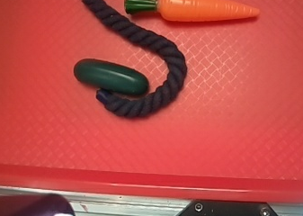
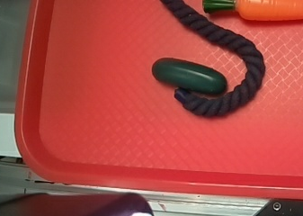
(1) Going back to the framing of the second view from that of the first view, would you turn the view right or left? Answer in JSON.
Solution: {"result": "left"}
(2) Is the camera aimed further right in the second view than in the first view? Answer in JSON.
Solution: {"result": "no"}
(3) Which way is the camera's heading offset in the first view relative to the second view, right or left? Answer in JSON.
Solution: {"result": "right"}
